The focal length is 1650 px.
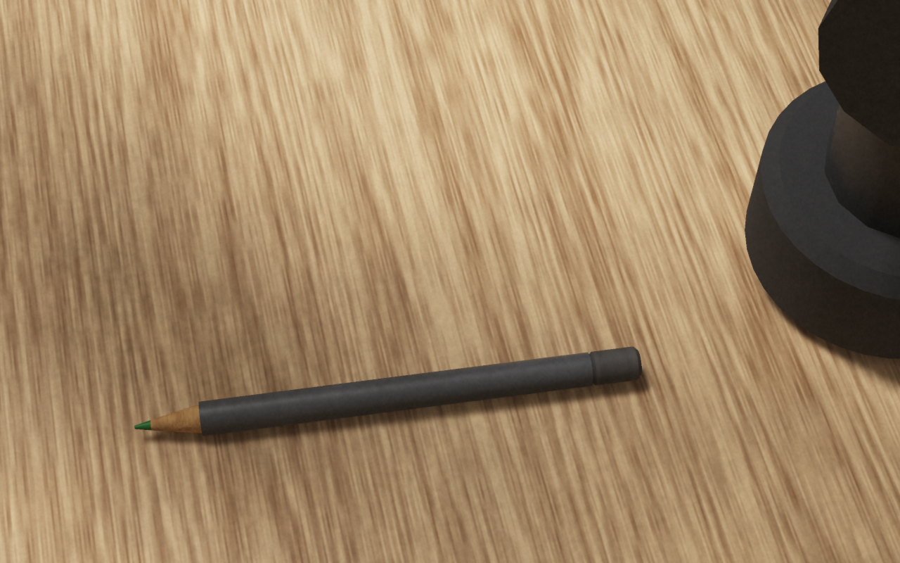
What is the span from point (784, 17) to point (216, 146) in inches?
6.83

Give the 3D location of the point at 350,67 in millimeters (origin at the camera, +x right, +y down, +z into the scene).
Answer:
(-29, -63, 483)

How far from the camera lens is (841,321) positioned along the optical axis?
41.8cm

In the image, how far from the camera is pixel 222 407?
1.348 ft

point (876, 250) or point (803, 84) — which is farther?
point (803, 84)

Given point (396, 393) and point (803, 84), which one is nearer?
point (396, 393)

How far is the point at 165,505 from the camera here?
406 mm

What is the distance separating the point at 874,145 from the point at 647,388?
3.34 inches

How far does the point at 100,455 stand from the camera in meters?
0.413

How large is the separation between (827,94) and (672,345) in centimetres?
7.7

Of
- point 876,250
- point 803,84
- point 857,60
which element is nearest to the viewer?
point 857,60

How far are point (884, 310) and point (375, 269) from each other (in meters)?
0.133

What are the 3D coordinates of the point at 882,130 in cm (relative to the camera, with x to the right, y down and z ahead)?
(9.6, -3.4, 36.7)

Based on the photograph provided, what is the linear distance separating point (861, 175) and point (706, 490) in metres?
0.086

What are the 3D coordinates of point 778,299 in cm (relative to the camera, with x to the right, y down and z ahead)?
(8.6, 0.5, 43.2)

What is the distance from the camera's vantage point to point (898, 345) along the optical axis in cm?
41.9

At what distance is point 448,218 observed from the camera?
1.488 feet

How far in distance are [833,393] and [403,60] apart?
158 mm

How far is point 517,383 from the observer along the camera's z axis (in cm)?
41.7

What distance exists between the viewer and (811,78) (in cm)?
48.2

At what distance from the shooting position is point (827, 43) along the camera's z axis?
0.354 meters

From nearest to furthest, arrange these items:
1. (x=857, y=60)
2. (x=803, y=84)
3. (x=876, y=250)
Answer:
(x=857, y=60) < (x=876, y=250) < (x=803, y=84)
